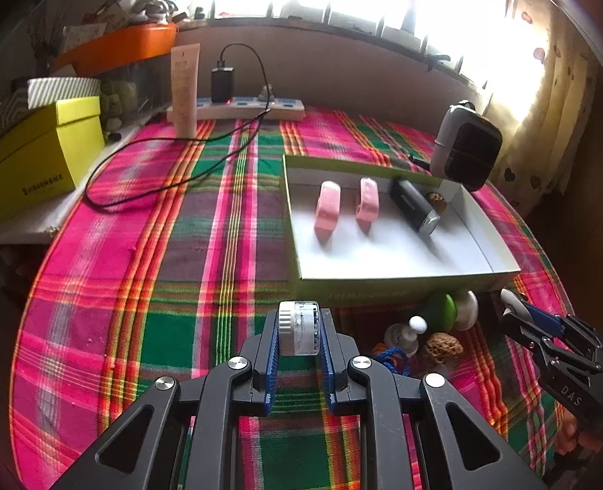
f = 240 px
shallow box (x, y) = <399, 280>
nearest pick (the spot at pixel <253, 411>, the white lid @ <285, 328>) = the spot at pixel <253, 411>
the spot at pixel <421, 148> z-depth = 0.443 m
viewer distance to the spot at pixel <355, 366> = 0.072 m
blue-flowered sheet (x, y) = no blue-flowered sheet in view
